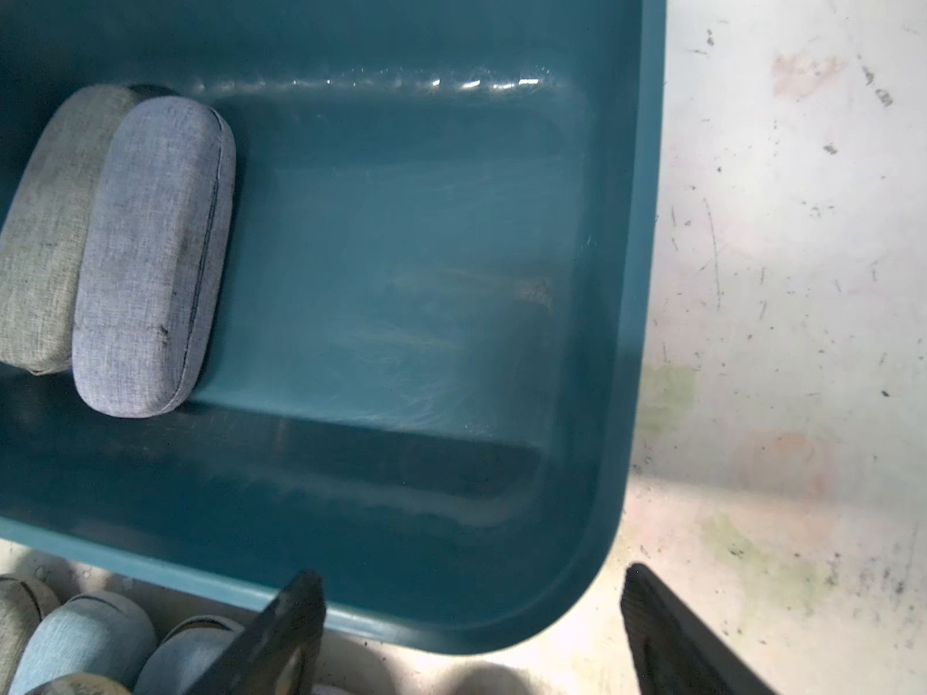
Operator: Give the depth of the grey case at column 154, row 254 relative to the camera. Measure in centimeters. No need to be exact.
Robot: 19 cm
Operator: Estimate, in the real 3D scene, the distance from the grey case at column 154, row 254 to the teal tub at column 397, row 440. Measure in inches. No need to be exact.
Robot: 6 in
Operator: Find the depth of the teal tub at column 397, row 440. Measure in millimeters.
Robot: 193 mm
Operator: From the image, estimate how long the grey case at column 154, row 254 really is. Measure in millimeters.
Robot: 155 mm
